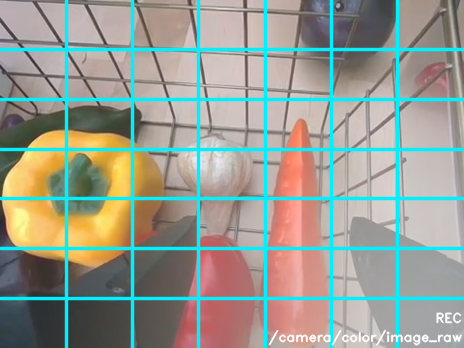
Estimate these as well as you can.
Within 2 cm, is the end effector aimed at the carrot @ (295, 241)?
no
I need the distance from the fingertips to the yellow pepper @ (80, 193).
10 cm
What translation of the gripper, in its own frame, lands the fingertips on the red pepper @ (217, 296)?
2 cm to the left / 5 cm down / 2 cm forward
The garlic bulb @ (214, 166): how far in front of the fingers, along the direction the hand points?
8 cm
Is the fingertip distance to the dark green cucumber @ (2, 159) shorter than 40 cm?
yes
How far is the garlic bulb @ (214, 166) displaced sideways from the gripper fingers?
3 cm to the left
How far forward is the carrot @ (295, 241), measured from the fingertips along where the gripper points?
6 cm
